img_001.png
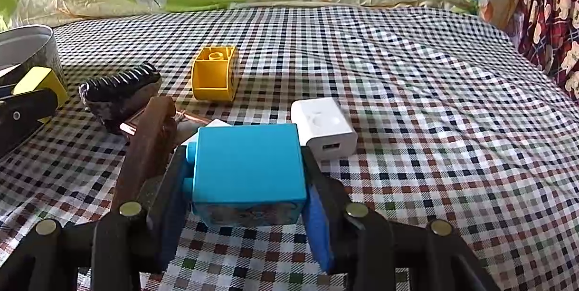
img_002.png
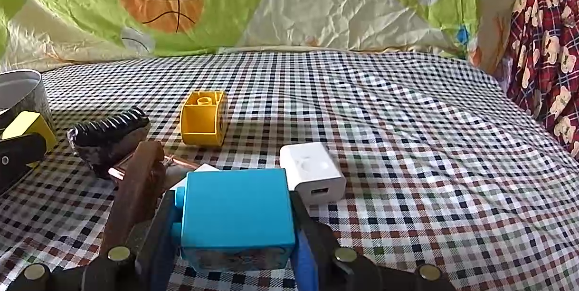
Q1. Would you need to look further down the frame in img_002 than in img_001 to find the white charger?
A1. yes

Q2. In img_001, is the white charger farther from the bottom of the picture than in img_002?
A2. yes

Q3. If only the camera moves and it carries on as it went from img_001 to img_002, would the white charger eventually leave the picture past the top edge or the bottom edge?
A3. the bottom edge

